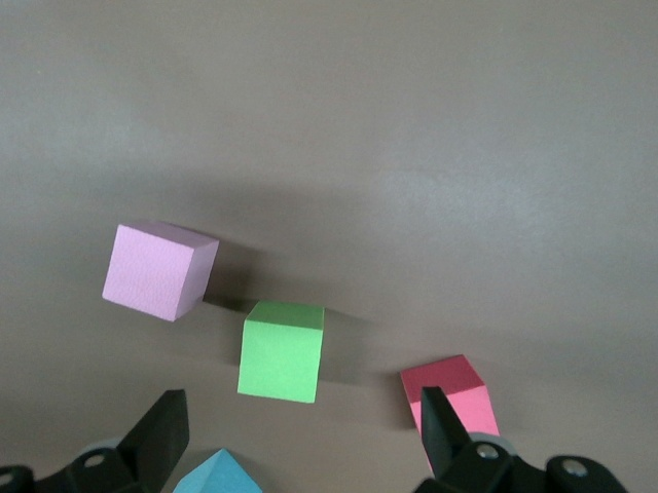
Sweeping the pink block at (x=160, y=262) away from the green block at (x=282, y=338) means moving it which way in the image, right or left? left
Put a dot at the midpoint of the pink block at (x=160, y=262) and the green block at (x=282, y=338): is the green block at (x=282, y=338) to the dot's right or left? right
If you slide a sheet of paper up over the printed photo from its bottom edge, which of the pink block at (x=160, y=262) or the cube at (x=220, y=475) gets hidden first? the cube
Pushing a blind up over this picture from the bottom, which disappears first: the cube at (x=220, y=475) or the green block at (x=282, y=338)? the cube
